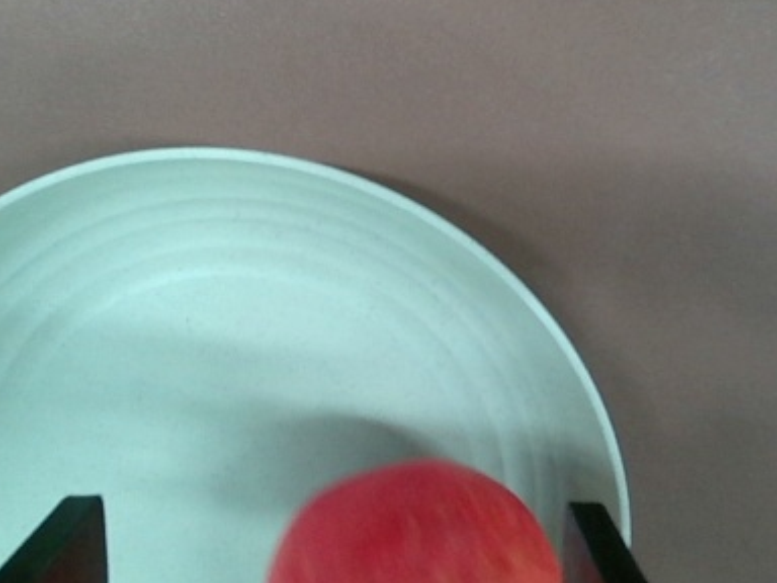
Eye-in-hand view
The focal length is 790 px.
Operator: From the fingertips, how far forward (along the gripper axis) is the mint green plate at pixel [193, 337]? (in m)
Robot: Roughly 0.066 meters.
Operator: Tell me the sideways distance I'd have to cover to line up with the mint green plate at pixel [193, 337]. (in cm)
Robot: 4.6 centimeters left.
